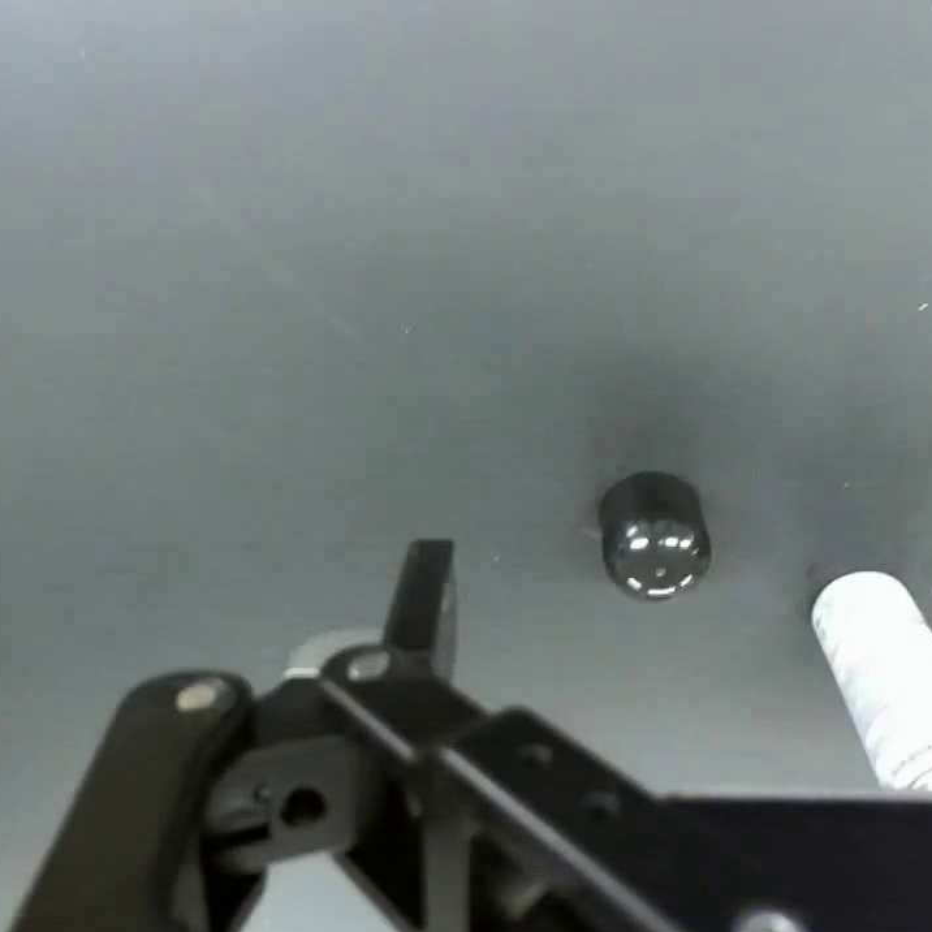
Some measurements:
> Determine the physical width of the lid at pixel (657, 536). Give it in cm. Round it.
5 centimeters
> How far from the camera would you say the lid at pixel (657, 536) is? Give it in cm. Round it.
45 centimeters
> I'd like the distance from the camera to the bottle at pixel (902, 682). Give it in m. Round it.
0.42 meters
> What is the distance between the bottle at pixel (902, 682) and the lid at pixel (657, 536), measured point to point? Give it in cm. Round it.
12 centimeters
